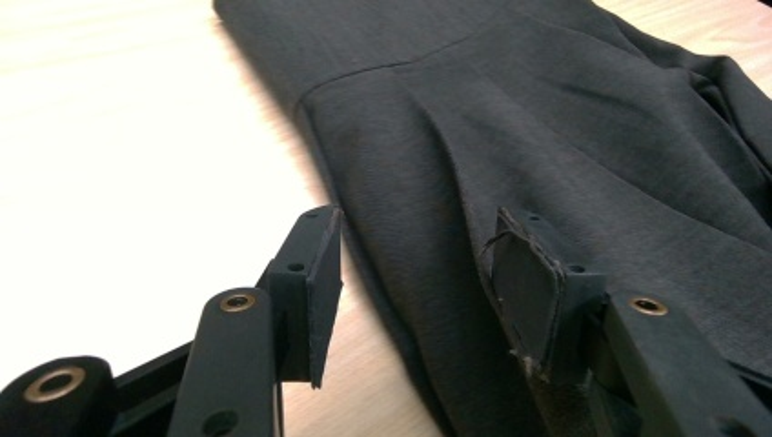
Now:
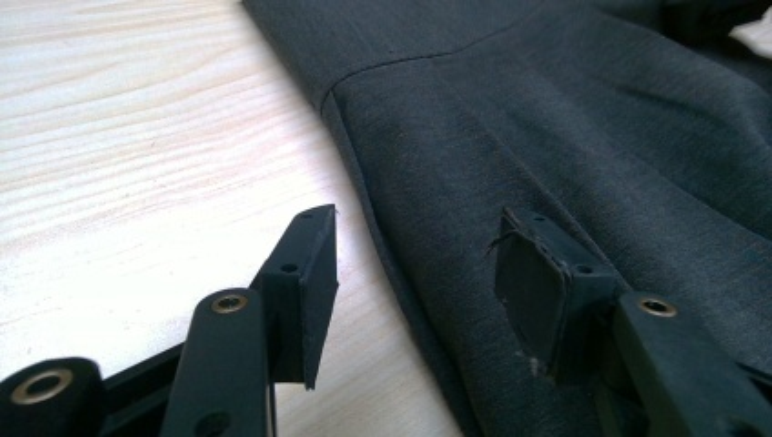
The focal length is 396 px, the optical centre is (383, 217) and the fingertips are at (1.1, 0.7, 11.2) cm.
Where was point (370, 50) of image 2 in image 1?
[335, 62]
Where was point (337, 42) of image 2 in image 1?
[305, 57]
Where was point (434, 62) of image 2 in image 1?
[394, 71]
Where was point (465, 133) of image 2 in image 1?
[420, 135]
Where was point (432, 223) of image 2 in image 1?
[389, 217]
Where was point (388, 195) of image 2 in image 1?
[353, 194]
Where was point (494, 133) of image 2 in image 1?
[449, 134]
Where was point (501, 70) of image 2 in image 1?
[456, 78]
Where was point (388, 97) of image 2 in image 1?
[351, 105]
